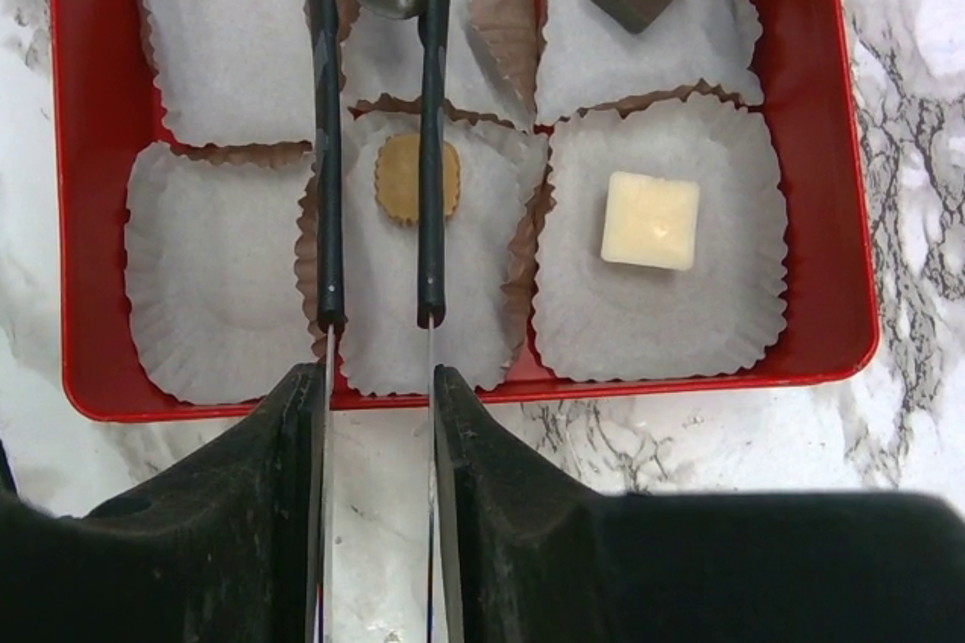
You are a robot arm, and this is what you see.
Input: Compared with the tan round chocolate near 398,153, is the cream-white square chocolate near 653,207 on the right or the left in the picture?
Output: right
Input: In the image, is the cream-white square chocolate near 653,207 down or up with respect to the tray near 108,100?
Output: down
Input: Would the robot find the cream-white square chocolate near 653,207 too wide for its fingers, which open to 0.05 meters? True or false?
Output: false
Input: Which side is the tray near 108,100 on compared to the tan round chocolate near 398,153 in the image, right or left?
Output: left
